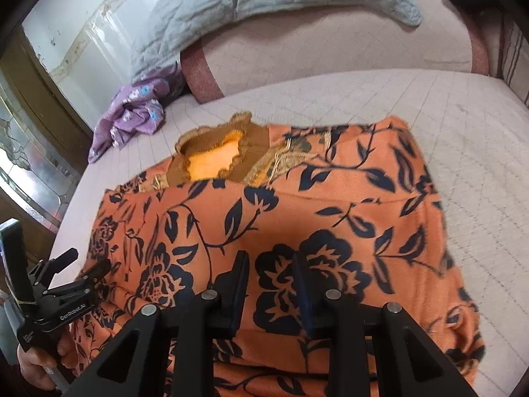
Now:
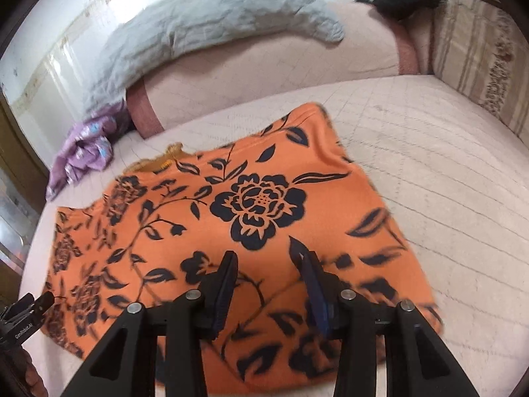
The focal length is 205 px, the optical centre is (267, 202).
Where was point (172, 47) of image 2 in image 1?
[235, 9]
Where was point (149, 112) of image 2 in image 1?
[207, 75]
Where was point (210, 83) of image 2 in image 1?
[280, 51]
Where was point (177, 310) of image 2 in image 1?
on the gripper
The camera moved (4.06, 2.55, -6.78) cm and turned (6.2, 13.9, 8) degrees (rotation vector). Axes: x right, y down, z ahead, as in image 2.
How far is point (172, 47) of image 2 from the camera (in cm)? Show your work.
In image 1: (235, 9)
Lens distortion: too large to triangulate
Depth by eye ≈ 29.9 cm
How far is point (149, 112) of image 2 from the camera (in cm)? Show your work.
In image 1: (207, 75)
Lens distortion: too large to triangulate
Depth by eye ≈ 41.7 cm
